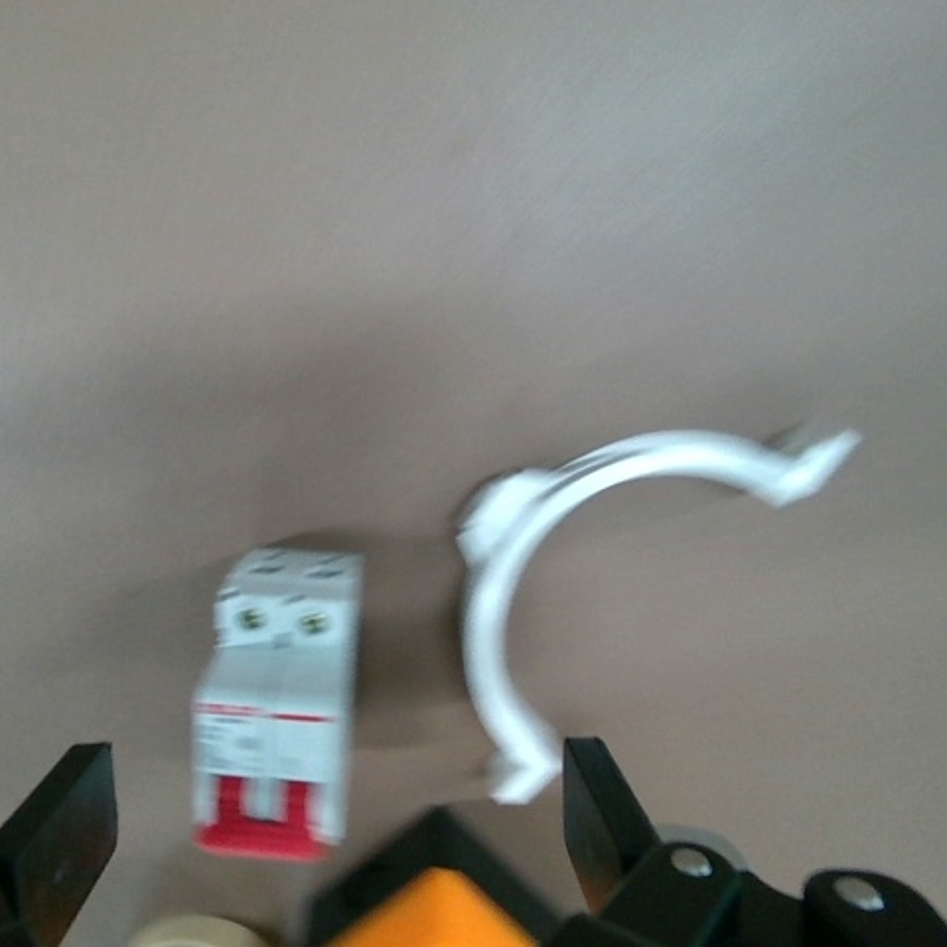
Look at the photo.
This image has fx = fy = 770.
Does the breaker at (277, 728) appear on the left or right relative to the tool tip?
left
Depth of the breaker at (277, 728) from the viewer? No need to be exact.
8 inches
